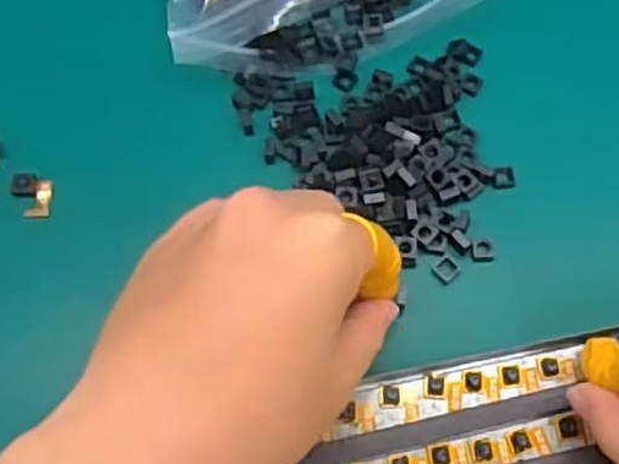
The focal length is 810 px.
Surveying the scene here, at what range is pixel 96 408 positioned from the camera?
220 millimetres

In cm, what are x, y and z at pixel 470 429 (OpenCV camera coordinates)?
(5.8, 7.1, 29.4)

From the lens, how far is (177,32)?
0.34 metres

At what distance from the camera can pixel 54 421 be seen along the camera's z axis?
222 millimetres

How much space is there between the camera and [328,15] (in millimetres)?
364

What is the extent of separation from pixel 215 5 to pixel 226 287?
153 millimetres

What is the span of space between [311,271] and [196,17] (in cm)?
15.5

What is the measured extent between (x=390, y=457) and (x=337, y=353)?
0.07m

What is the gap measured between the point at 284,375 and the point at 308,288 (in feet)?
0.08

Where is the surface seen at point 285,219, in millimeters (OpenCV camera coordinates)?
(-6, -4, 230)

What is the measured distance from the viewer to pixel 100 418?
0.22 metres

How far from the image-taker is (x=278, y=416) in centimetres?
21.8

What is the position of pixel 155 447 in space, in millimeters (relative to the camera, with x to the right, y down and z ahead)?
(-38, 54, 212)

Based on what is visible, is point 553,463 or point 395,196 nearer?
point 553,463

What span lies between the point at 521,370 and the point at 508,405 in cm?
1.4

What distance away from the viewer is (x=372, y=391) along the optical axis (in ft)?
0.98

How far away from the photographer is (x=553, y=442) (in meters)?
0.29

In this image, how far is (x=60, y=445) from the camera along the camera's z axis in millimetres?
216
